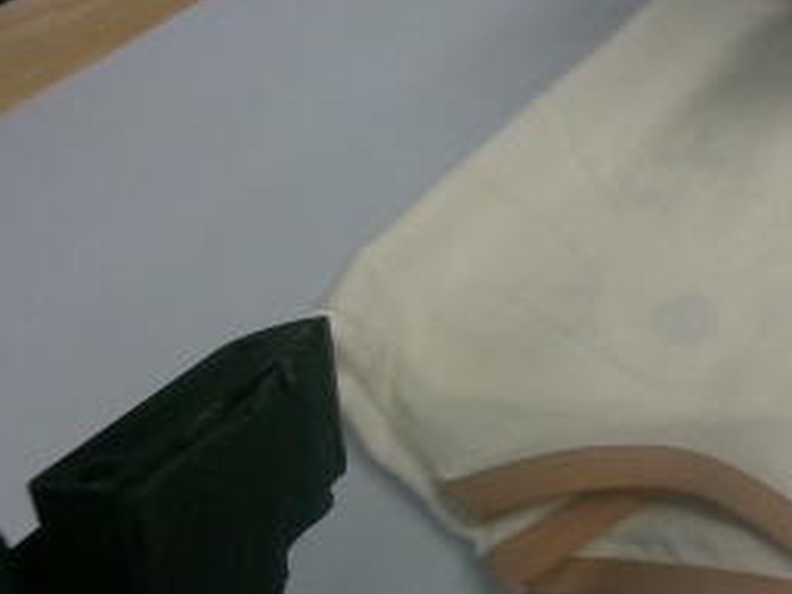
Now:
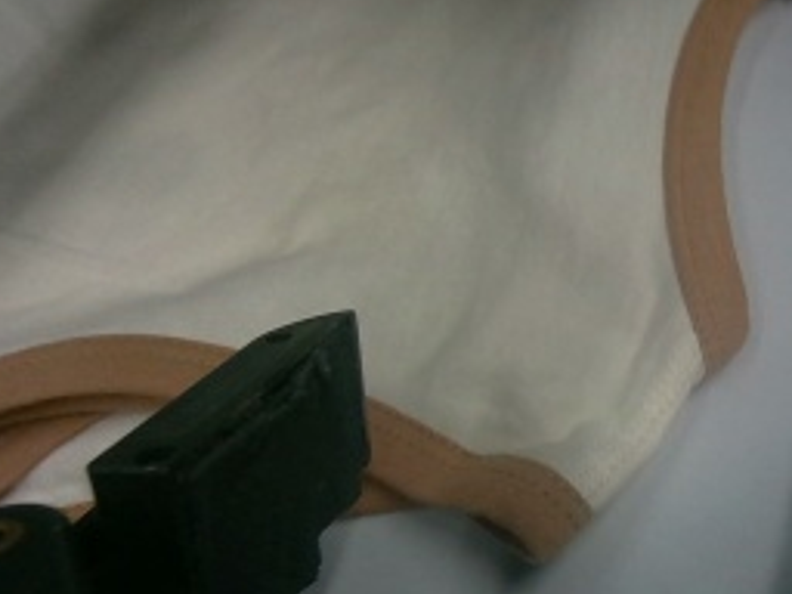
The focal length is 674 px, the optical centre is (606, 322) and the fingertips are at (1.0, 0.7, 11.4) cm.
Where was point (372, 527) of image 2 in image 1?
out of view
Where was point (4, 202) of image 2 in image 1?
[582, 318]
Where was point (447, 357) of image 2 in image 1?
out of view
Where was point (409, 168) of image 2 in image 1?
out of view
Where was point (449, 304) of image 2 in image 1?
out of view
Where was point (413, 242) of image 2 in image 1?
out of view
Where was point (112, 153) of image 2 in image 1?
[654, 298]
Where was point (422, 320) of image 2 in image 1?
out of view
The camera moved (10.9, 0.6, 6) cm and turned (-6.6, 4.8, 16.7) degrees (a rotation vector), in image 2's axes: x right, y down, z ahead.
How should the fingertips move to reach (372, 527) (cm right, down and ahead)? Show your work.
In image 1: out of view, so can't triangulate
Depth by eye ≈ 11.9 cm
Right of the camera = (x - centre x) × depth / focal length = (372 - 606) × 11.9 / 674 = -4.1 cm
Down from the camera = (y - centre y) × depth / focal length = (527 - 322) × 11.9 / 674 = 3.6 cm
From the fingertips = (right, down, depth) - fingertips = (-4.1, 3.6, 11.9) - (1.0, 0.7, 11.4) = (-5.1, 2.9, 0.5) cm
If I closed now, would that point be between the fingertips? no
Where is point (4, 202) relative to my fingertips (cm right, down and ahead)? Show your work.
In image 1: (582, 318)
Lens distortion: small
Corrected for the turn = (582, 318) rotated by (6.6, -4.8, -16.7) degrees = (514, 256)
Parallax in x = 514 - 4 = 510 px
Pixels from centre = 514 - 606 = -92 px
Depth = (focal length × move right - pixels from centre × move ahead) / parallax = (674 × 10.9 - (-92) × 6) / 510 = (7346.6 - (-552)) / 510 = 7898.6 / 510 = 15.5 cm
Right of the camera ≈ -14.0 cm
Down from the camera ≈ -2.8 cm
From the fingertips = (right, down, depth) - fingertips = (-14.0, -2.8, 15.5) - (1.0, 0.7, 11.4) = (-15.0, -3.5, 4.1) cm
If I closed now, would that point be between the fingertips? no
